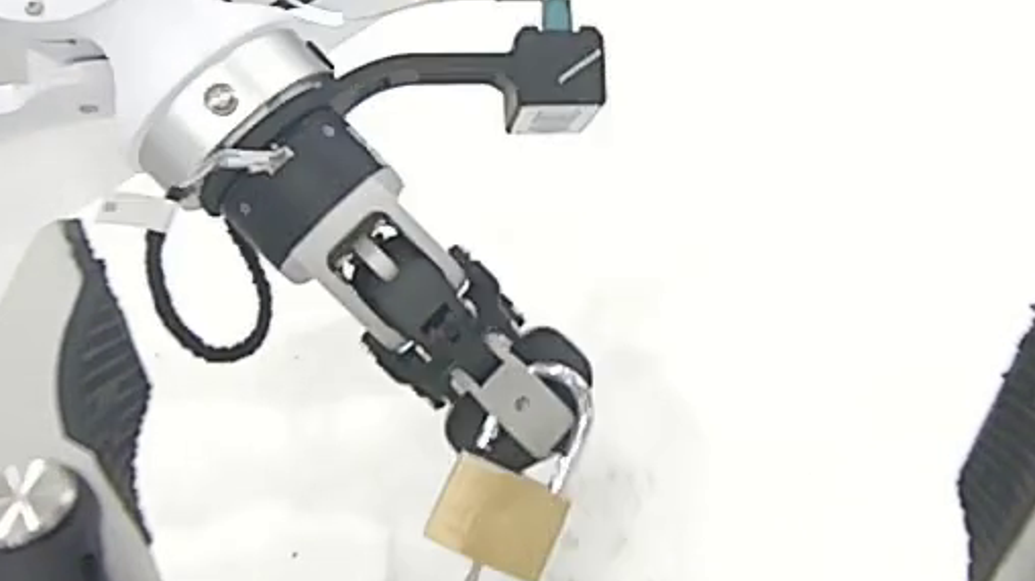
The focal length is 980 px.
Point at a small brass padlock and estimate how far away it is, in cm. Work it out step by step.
Position in the image: (489, 514)
Endpoints: (456, 467), (565, 515)
Apparent span = √((565 - 456)² + (515 - 467)²) = 119 px
Real span ≈ 4.3 cm
Depth = focal length · real span / apparent span = 980 · 4.3 / 119 = 35.4 cm
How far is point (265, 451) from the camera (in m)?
0.500
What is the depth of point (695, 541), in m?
0.385
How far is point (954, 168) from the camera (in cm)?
48.7
